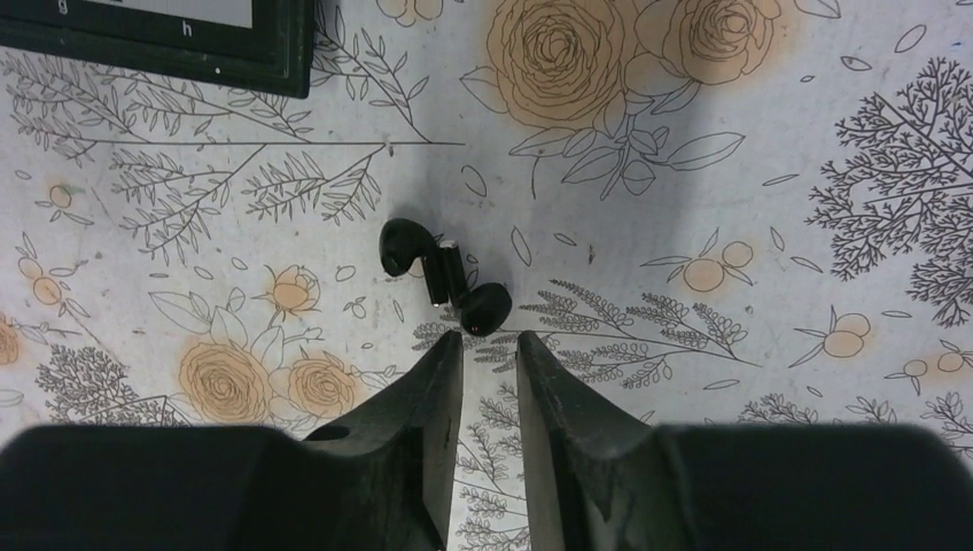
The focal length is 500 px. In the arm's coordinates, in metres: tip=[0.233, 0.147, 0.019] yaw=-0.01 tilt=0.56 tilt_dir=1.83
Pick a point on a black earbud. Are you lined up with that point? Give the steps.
Black earbud: at (406, 243)
Where the gripper would land: (492, 332)
Offset right in the image ≈ -0.026 m
Offset up in the image ≈ 0.028 m
Image right, in the arm's axes = (cos(yaw), sin(yaw)) = (cos(-0.01), sin(-0.01)) = (1.000, -0.010)
Image up, in the arm's axes = (-sin(yaw), cos(yaw)) = (0.010, 1.000)
Move = offset right × image right + offset up × image up = -0.026 × (1.000, -0.010) + 0.028 × (0.010, 1.000) = (-0.026, 0.028) m
Goal = tip + move = (0.233, 0.147) + (-0.026, 0.028) = (0.207, 0.175) m
Length of the move = √((-0.026)² + 0.028²) = 0.038 m
Lined up (within 0.02 m)? 0.038 ≥ 0.02, so no
